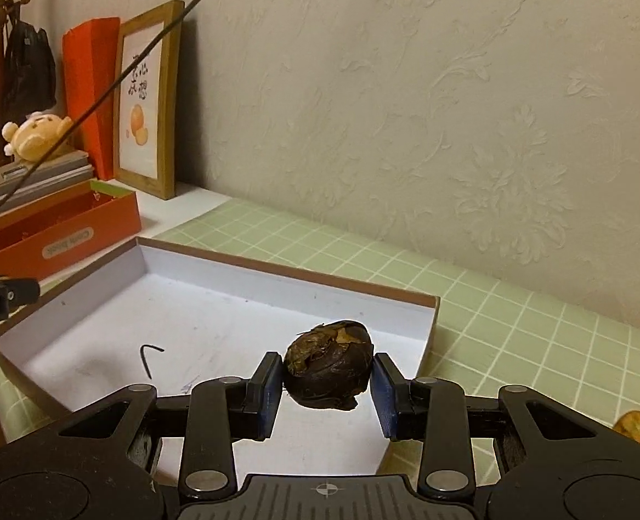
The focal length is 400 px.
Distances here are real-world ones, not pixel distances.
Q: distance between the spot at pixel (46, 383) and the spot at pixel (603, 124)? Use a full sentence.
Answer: The actual distance between the spot at pixel (46, 383) and the spot at pixel (603, 124) is close to 56.3 cm.
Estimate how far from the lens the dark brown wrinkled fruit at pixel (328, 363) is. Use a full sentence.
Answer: The dark brown wrinkled fruit at pixel (328, 363) is at a depth of 13.1 cm.
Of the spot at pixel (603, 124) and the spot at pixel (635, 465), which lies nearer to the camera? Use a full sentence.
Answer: Between the spot at pixel (603, 124) and the spot at pixel (635, 465), the one more in the foreground is the spot at pixel (635, 465).
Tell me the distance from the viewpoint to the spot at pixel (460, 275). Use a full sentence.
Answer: Along the camera's viewing axis, the spot at pixel (460, 275) is 42.5 cm out.
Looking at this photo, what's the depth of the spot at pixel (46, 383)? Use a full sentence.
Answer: Along the camera's viewing axis, the spot at pixel (46, 383) is 29.2 cm out.
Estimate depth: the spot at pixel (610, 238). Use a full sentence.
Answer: From the lens, the spot at pixel (610, 238) is about 34.0 cm away.
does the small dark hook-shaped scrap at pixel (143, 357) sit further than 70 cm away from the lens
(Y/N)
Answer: N.
